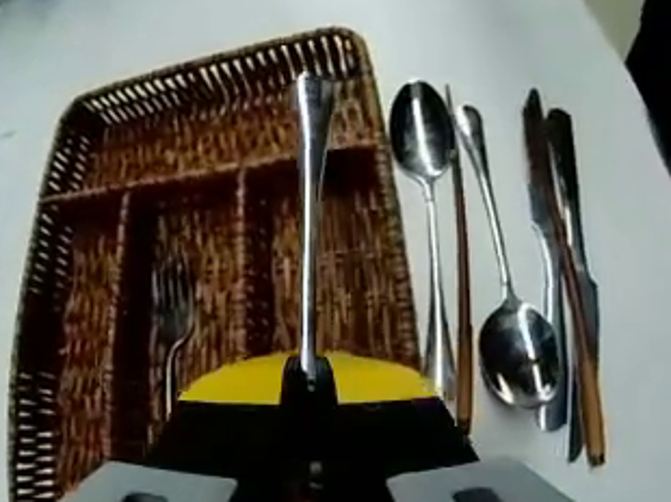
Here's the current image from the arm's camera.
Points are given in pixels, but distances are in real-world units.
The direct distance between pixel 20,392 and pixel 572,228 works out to 14.5 inches.
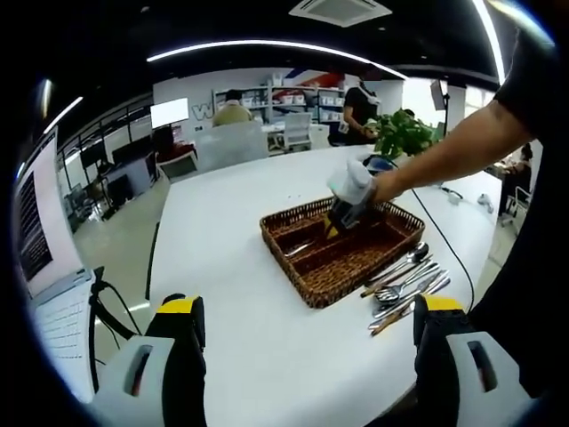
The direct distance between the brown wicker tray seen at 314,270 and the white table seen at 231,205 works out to 15.4 inches.
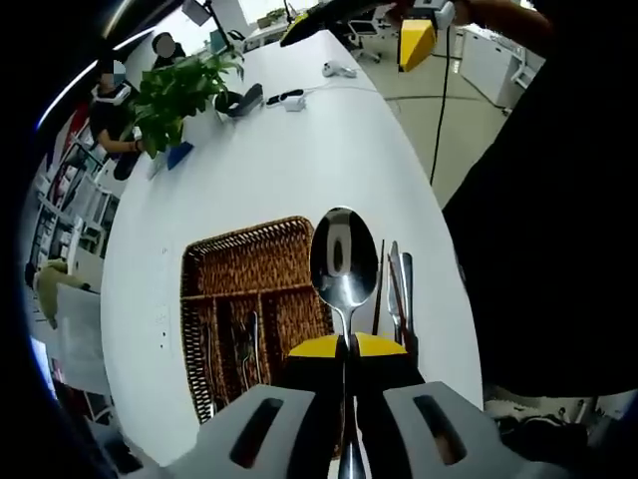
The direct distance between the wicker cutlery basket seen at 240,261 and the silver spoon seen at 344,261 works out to 10.8 inches.
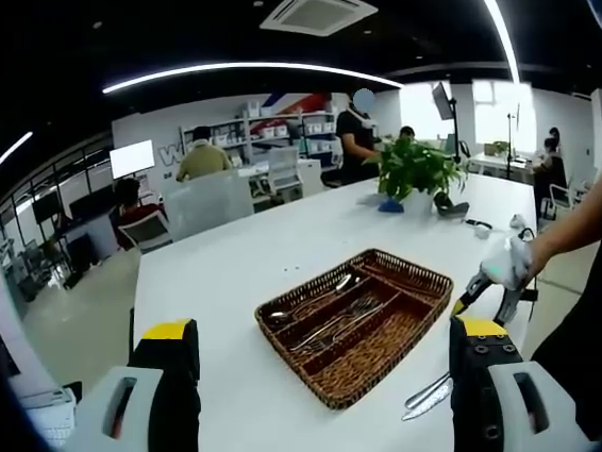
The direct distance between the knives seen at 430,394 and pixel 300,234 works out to 27.4 inches.
